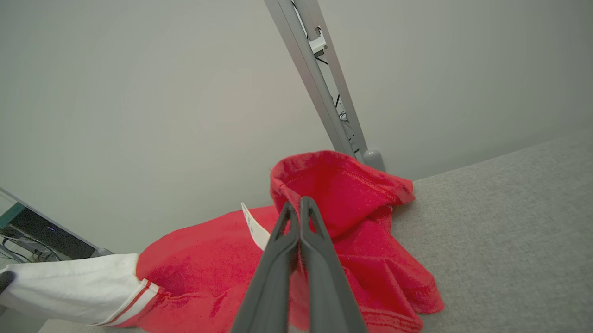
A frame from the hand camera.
1. If I drew a straight line from point [182, 201] to point [165, 157], how long would it be? (in mm) Roughly is fine. Digits only.
125
2. dist point [488, 269] to point [108, 100]? (in mm) Roughly is fine. Digits only.
591
3. Estimate depth: point [540, 237]. (in mm) Roughly is fine. Digits only.
143
4. Which one is deeper in the image, point [182, 201] or point [488, 269]?
point [182, 201]
